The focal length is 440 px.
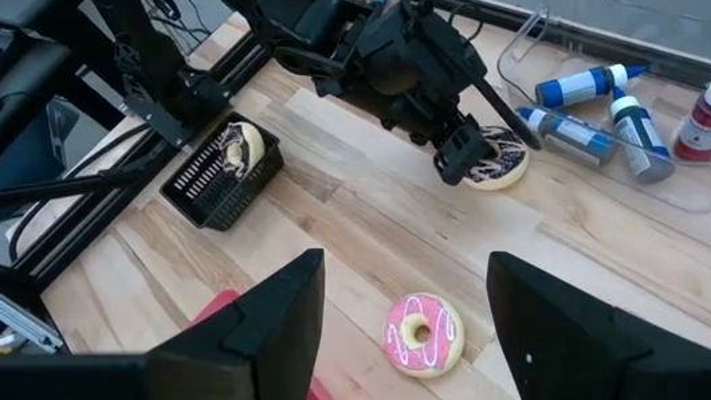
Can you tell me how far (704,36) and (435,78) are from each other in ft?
1.139

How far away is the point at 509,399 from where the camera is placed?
0.403 m

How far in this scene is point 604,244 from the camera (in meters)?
0.438

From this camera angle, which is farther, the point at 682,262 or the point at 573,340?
the point at 682,262

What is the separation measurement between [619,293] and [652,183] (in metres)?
0.127

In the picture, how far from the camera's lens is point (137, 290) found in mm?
611

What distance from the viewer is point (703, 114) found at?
392mm

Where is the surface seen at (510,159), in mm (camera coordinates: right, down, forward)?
(175, -46, 486)

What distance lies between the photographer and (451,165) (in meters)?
0.421

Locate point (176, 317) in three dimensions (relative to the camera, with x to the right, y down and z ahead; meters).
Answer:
(-0.231, 0.151, 0.569)

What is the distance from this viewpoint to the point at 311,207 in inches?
22.88

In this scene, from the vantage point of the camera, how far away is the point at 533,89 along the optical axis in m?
0.553

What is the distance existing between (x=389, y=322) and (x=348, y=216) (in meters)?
0.158

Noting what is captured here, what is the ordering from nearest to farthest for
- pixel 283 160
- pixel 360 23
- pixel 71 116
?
pixel 360 23
pixel 283 160
pixel 71 116

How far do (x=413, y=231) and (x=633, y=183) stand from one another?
242 millimetres

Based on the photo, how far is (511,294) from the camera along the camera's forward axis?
91 millimetres

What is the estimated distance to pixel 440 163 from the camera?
43.8 cm

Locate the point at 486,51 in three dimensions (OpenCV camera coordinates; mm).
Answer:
(186, -211, 610)

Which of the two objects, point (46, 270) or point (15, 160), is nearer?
point (46, 270)

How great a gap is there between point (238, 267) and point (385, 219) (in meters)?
0.204

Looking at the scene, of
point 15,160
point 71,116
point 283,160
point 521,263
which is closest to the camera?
point 521,263

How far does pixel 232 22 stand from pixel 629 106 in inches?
27.85

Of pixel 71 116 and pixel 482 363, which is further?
pixel 71 116
